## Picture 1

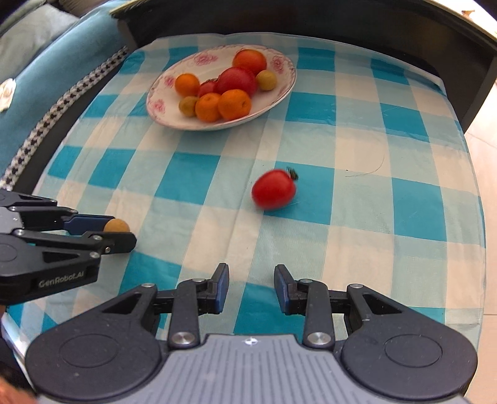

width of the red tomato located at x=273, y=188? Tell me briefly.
About 36 millimeters.

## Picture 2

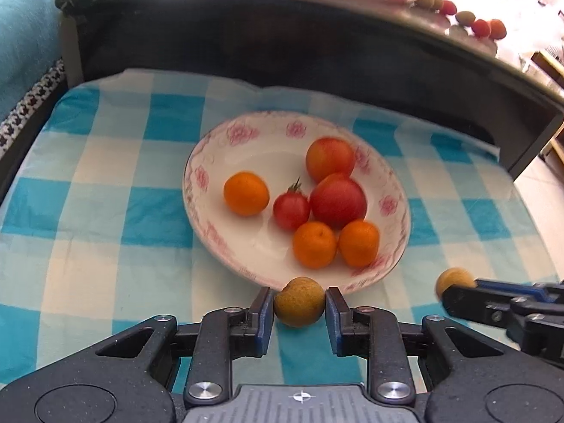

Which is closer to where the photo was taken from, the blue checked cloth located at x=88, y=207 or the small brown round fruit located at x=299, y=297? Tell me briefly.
The nearer one is the small brown round fruit.

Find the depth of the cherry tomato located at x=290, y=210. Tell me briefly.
Around 241 millimeters.

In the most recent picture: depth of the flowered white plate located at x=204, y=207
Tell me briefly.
Around 230 millimeters.

